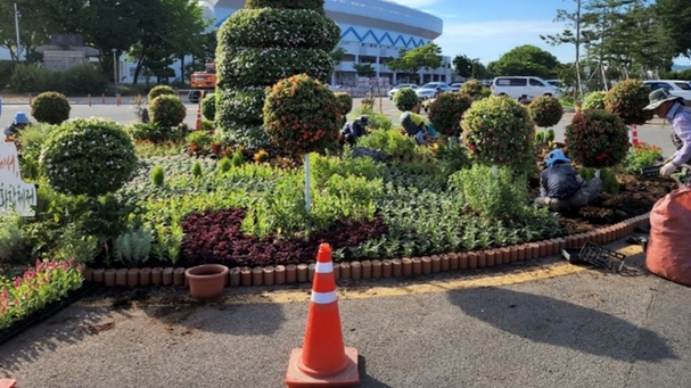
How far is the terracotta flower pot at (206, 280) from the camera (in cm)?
406.2
